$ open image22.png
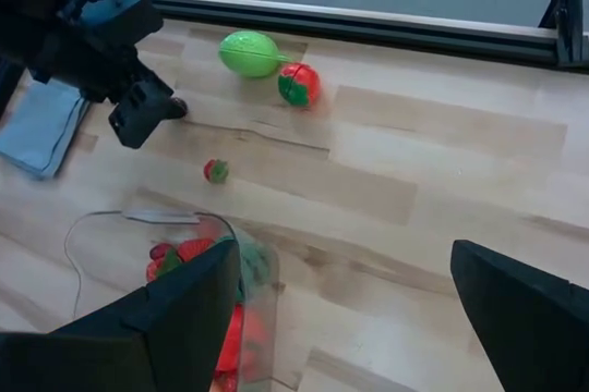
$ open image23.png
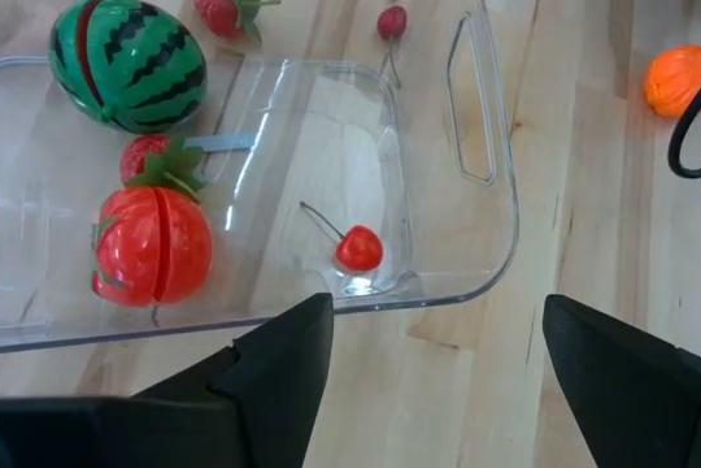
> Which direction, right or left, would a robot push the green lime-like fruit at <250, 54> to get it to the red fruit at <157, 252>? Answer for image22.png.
left
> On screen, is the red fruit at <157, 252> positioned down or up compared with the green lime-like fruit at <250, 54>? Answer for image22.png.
down
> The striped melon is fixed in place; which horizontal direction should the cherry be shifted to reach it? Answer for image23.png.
left
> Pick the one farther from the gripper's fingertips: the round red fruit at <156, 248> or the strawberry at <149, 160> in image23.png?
strawberry
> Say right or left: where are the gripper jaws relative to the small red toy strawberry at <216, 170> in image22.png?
right
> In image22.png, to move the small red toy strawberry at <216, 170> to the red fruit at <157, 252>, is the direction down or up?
down
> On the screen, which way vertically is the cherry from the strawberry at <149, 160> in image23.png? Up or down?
down
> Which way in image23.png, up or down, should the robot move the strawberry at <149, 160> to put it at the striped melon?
up
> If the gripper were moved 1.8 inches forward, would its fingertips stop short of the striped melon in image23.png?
yes
